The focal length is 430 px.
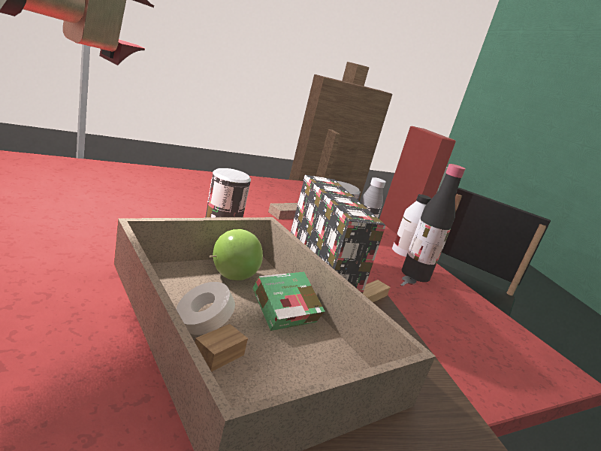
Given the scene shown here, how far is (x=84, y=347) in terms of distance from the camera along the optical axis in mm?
471

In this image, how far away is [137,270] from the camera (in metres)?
0.533

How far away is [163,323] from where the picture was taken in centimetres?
45.2

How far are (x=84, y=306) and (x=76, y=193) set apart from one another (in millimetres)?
383

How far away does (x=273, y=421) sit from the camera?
367 millimetres

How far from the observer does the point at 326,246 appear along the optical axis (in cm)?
66.4

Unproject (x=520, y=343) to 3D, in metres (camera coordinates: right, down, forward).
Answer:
(0.369, 0.197, 0.716)

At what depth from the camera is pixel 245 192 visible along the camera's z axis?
821 millimetres

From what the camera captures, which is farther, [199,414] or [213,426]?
[199,414]

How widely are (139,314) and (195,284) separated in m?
0.117

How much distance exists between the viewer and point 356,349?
1.889ft

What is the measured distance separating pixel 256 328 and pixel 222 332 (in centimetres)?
7.5

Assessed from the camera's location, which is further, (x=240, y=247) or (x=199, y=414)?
(x=240, y=247)

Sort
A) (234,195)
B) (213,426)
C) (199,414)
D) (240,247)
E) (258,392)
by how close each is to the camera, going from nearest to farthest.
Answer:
(213,426)
(199,414)
(258,392)
(240,247)
(234,195)

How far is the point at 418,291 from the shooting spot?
80.3 centimetres

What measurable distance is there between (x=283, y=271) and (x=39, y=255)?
1.192 feet

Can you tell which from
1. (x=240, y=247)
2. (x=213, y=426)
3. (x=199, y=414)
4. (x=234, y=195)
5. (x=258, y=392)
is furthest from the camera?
(x=234, y=195)

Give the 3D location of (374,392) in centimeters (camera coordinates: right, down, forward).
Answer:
(7.7, 17.3, 44.3)

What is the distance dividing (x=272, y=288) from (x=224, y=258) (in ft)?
0.301

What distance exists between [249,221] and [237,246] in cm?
10.2

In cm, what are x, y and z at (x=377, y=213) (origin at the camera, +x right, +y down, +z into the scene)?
(16.9, -2.7, 94.0)

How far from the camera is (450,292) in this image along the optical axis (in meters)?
0.832

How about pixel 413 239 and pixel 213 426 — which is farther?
pixel 413 239
